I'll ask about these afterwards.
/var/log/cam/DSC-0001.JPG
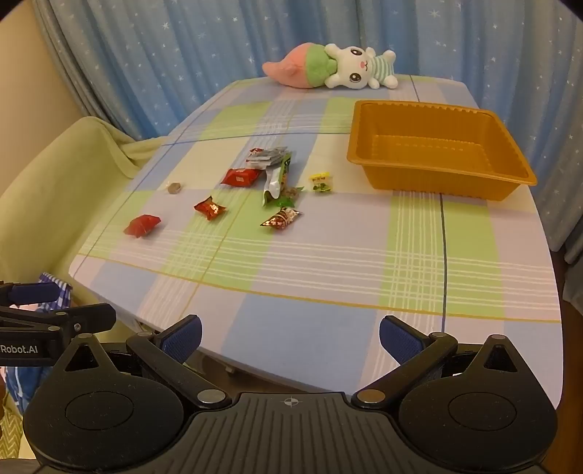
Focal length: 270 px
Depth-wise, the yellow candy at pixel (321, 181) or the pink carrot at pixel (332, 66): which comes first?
yellow candy
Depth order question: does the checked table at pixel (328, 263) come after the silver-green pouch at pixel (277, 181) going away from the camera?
no
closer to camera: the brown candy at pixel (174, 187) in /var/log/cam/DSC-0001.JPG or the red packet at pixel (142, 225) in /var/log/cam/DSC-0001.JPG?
red packet
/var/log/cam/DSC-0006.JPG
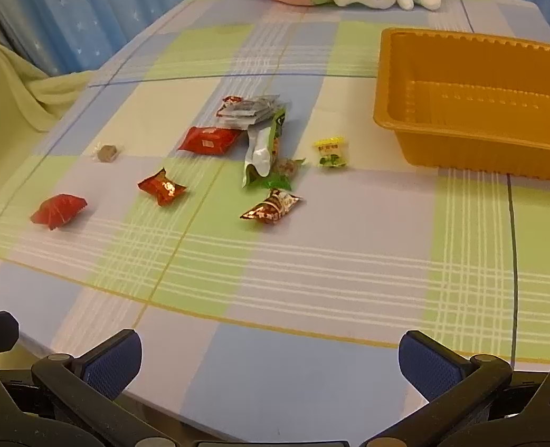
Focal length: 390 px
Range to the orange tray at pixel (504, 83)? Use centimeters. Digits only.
41.7
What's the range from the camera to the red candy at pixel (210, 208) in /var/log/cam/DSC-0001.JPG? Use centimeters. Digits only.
40.3
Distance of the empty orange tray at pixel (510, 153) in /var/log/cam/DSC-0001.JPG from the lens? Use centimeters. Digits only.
29.9
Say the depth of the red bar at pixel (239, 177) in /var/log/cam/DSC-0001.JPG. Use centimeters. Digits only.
42.8
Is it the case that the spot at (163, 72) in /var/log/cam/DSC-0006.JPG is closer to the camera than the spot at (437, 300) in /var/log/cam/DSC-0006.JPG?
no
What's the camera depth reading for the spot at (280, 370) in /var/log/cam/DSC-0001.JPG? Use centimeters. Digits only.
25.6
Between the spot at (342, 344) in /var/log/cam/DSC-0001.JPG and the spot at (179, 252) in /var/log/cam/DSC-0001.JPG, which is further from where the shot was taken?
spot at (179, 252) in /var/log/cam/DSC-0001.JPG
